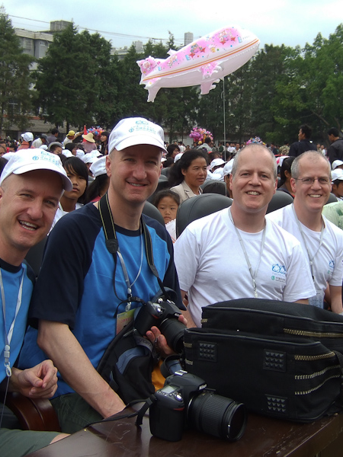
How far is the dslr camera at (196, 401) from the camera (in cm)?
165.3
